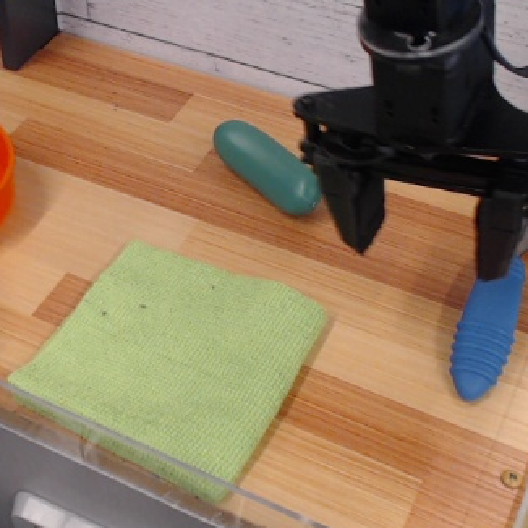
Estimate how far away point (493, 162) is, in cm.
35.7
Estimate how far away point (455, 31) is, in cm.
31.2
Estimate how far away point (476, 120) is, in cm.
34.8
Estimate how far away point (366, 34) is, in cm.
32.2
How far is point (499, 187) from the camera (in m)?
0.35
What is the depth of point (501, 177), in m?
0.35
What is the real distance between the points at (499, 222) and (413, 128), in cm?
4.7
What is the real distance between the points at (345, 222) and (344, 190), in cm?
2.0
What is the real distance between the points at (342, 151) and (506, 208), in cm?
6.5
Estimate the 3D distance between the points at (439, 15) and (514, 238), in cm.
9.4
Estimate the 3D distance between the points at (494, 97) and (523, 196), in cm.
3.9
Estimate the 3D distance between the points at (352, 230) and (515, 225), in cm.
7.0
